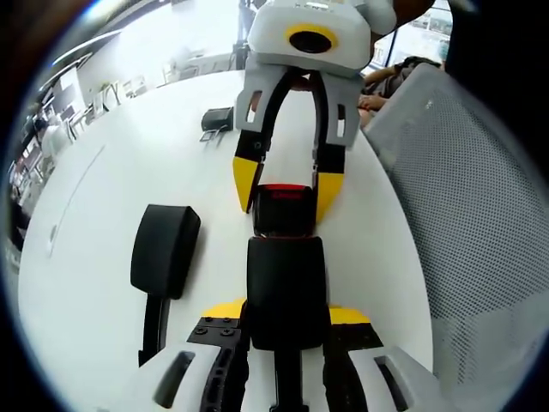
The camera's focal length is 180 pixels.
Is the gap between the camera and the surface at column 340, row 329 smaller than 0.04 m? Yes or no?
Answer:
no
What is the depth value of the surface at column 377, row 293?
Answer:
The distance between the lens and the surface at column 377, row 293 is 0.13 m.
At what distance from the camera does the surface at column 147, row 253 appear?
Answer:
The depth at the surface at column 147, row 253 is 0.11 m.
